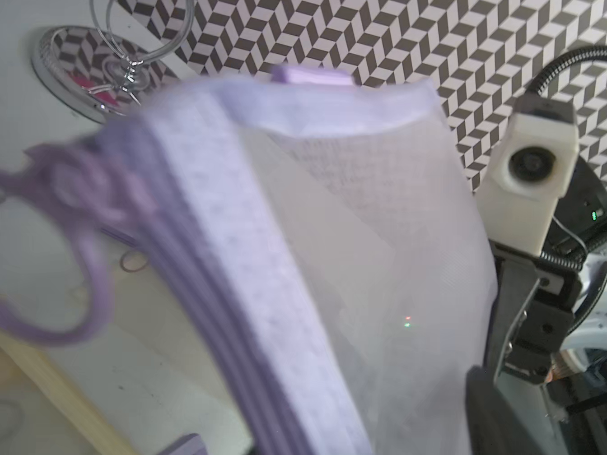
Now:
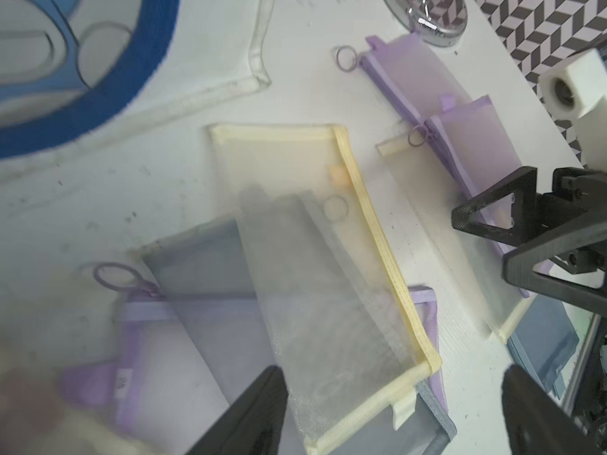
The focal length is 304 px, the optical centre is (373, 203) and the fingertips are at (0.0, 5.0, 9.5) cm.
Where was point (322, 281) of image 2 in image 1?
out of view
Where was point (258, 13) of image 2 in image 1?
out of view
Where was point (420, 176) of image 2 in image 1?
[155, 305]
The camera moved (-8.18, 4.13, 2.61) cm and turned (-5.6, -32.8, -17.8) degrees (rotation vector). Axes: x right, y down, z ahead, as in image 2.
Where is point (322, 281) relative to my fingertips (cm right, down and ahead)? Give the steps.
In image 1: out of view, so can't triangulate
Depth ≈ 23.9 cm
Right of the camera ≈ -4.0 cm
Down from the camera ≈ 5.8 cm
Offset = (right, down, depth) - fingertips = (-4.0, 5.8, 23.9) - (0.0, 5.0, 9.5) = (-4.0, 0.8, 14.4) cm
Between the fingers? no
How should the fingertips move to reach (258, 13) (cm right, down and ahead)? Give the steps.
In image 1: out of view, so can't triangulate
Depth ≈ 23.2 cm
Right of the camera ≈ -8.9 cm
Down from the camera ≈ -13.7 cm
Offset = (right, down, depth) - fingertips = (-8.9, -13.7, 23.2) - (0.0, 5.0, 9.5) = (-8.9, -18.7, 13.7) cm
Between the fingers? no
